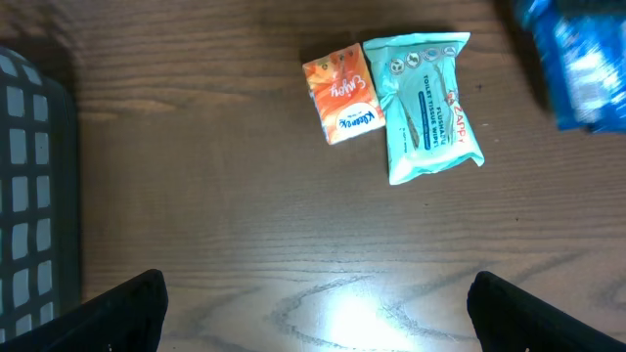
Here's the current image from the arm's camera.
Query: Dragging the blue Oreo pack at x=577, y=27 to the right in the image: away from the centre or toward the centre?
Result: Away from the centre
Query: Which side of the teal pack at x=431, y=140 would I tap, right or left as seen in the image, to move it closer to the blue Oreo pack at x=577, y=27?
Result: Left
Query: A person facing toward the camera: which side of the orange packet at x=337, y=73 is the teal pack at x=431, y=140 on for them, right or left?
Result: Left
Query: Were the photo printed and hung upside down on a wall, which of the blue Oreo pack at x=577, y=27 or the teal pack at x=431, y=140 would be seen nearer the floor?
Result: The blue Oreo pack
